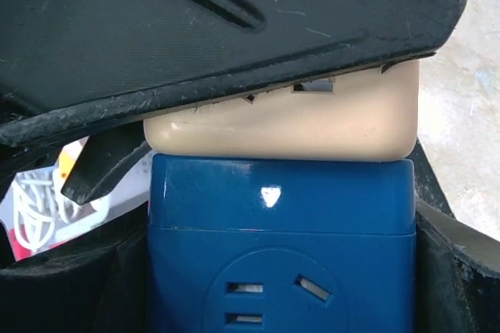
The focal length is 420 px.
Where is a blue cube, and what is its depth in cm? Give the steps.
Location: (281, 283)
Edges: (150, 247), (414, 247)
Size in the image = 414 − 150 = 264 px
Physical size ≈ 5.7 cm
Depth = focal length × physical size / size in the image = 420 × 5.7 / 264 = 9.1 cm
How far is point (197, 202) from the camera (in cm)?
9.0
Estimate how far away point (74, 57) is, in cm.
7.2
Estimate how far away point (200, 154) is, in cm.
8.8
